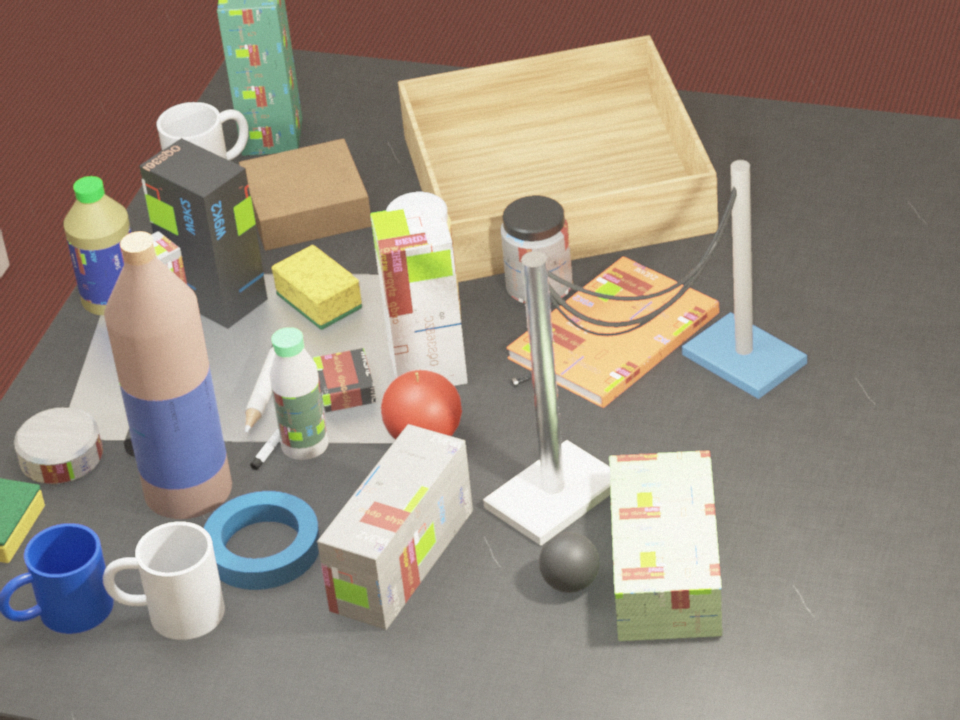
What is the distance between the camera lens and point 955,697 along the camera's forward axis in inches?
92.15

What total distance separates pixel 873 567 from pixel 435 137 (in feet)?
2.79

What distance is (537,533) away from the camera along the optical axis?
99.33 inches

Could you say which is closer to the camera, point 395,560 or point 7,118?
point 395,560

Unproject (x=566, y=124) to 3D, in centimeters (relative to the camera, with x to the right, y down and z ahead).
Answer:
(10.0, -27.3, 305.6)

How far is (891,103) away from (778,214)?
5.112 feet

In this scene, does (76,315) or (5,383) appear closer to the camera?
(76,315)

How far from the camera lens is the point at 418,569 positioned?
2492 mm

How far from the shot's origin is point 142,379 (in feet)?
8.15

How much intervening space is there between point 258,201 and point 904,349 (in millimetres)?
733

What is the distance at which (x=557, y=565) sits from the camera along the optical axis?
8.016ft

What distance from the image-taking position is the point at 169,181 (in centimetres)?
273.5

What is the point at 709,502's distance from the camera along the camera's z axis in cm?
246.5

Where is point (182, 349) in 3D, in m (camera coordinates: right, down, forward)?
(-0.279, -0.010, 2.474)

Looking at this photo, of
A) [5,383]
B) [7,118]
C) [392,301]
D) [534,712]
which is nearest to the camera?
[534,712]

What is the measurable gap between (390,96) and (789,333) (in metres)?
0.65

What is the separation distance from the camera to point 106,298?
2.84 metres
